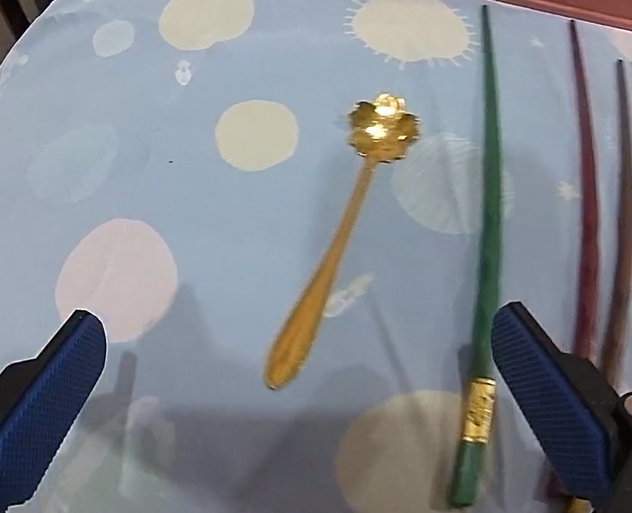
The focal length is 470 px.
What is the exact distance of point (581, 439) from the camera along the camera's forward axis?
0.073 meters

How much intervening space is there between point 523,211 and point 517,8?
0.140 metres

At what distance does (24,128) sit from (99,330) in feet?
0.472

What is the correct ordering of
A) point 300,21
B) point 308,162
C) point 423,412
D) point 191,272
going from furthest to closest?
point 300,21, point 308,162, point 191,272, point 423,412

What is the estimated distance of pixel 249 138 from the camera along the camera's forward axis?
7.38 inches

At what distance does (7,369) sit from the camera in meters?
0.081

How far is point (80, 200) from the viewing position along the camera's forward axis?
0.173 m

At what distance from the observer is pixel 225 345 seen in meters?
0.149

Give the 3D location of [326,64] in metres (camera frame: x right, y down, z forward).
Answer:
(0.005, -0.088, 0.206)

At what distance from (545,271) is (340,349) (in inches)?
3.10

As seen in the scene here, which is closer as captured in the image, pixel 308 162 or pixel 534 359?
pixel 534 359

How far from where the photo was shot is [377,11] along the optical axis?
22.4 centimetres

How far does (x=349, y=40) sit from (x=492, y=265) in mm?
130

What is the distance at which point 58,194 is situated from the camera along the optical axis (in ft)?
0.573

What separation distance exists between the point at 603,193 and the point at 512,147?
0.149 feet

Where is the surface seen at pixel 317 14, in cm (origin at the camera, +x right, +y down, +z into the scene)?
(0.2, -12.5, 22.3)

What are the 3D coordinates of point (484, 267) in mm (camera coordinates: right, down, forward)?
(59, 5, 159)

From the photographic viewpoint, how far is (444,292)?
0.517 feet

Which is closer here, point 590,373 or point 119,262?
point 590,373

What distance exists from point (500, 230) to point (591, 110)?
0.090m

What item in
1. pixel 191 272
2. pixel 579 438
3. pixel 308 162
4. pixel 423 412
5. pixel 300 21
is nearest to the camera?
pixel 579 438

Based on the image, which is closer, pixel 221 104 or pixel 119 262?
pixel 119 262

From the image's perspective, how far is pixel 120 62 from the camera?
20.8 cm
